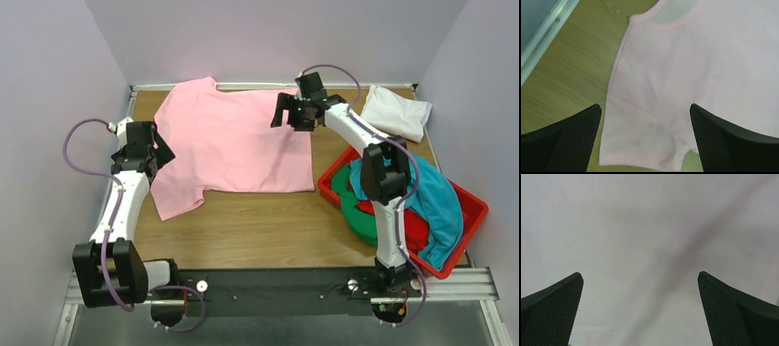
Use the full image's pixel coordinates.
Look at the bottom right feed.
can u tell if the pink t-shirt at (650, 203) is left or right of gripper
Right
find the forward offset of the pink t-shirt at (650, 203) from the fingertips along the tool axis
10.0 centimeters
